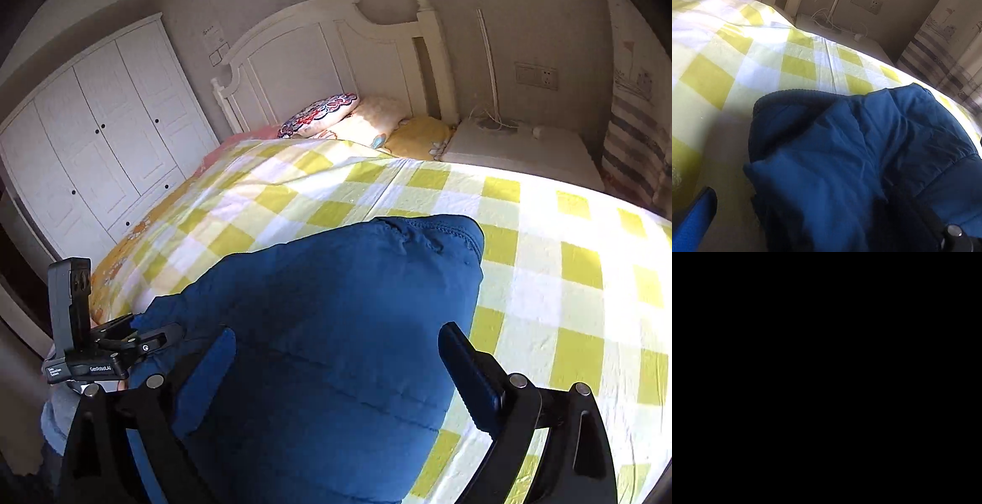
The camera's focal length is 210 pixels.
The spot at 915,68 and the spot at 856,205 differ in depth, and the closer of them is the spot at 856,205.
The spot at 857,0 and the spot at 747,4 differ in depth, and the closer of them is the spot at 747,4.
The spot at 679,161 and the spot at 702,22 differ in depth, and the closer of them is the spot at 679,161.
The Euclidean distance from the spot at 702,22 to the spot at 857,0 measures 1016 mm.
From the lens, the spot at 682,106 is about 152 mm away.
